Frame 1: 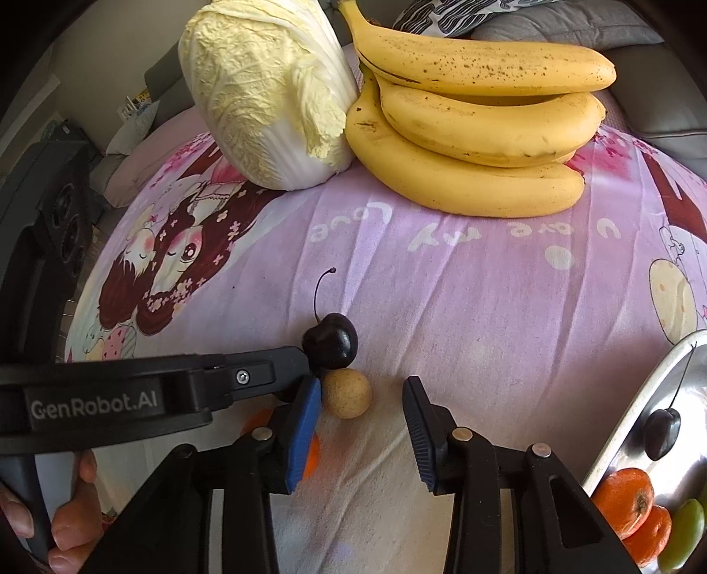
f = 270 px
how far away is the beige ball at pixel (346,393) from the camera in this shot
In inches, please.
around 4.6 inches
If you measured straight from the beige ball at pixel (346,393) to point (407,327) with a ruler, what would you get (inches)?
around 1.8 inches
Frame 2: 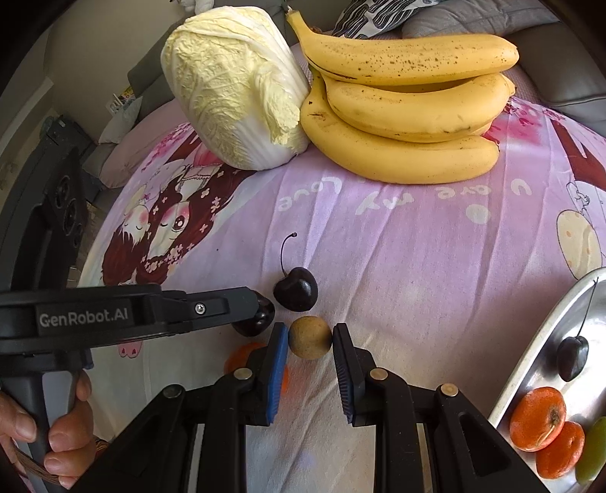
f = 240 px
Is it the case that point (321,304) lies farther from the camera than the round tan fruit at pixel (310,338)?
yep
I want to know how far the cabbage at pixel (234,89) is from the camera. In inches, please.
around 5.2 inches
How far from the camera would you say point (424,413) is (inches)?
around 2.3 inches
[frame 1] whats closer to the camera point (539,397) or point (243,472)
point (243,472)
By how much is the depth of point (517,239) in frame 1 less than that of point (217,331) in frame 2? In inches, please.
1.2 inches
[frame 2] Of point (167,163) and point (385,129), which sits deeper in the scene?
point (167,163)
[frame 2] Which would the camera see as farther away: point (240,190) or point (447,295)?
point (240,190)
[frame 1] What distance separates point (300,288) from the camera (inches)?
around 6.5 inches
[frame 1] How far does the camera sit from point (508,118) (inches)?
around 4.1 inches
